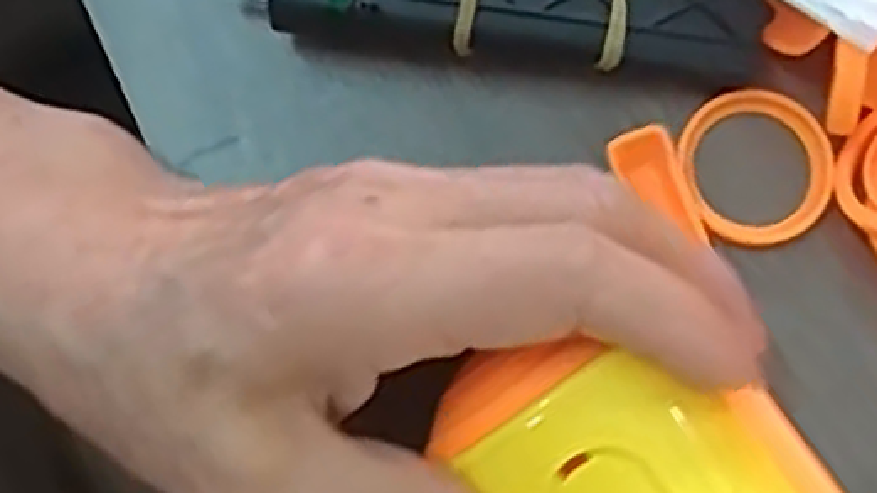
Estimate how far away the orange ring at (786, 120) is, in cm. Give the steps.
Edge pixels: (755, 89), (755, 249)
True size: about 3.6 cm
Size in pixels = 249 - 89 = 160 px
Focal length: about 1180 px
Depth = focal length * true size / size in pixels = 1180 * 3.6 / 160 = 26.6 cm
